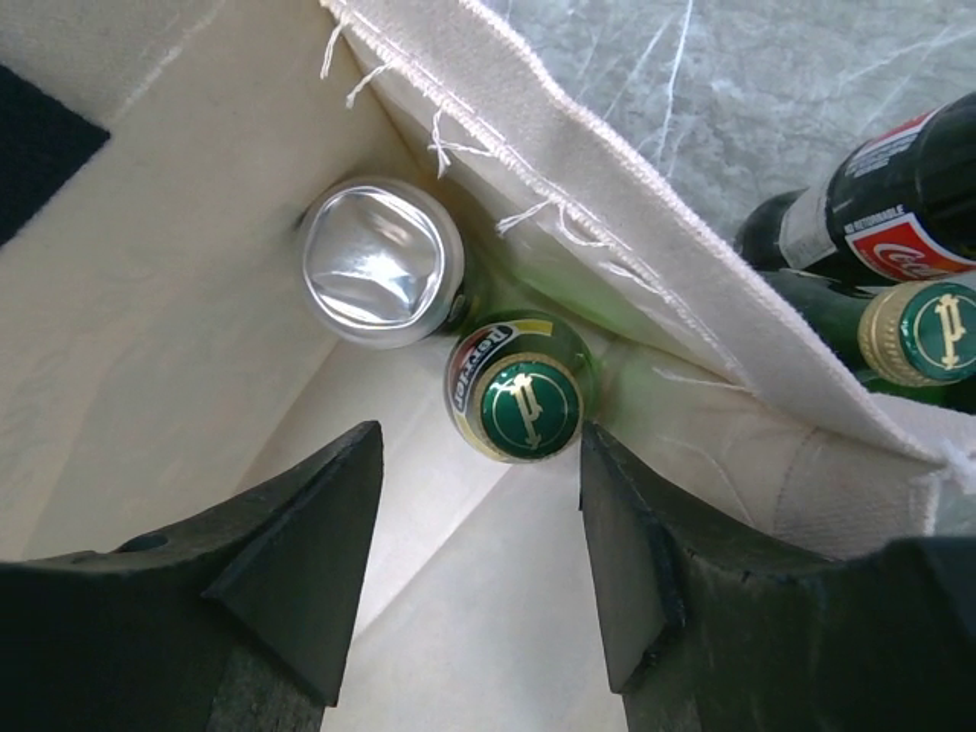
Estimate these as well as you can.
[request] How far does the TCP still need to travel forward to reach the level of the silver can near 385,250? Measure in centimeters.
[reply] Roughly 6.5 cm ahead of the tips.
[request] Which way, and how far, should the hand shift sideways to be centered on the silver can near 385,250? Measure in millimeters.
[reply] Just about 31 mm left.
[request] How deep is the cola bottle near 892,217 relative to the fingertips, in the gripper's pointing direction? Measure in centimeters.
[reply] 8.5 cm.
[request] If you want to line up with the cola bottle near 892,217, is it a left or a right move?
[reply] The cola bottle near 892,217? right.
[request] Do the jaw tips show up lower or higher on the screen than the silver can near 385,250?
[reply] In the 2D image, the jaw tips appear lower than the silver can near 385,250.
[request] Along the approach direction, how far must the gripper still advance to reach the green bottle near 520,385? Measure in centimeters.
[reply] I'd say 1.0 cm.
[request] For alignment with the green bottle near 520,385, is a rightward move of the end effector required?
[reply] Yes
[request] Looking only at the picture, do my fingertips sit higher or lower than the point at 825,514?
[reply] The fingertips are higher in the picture.
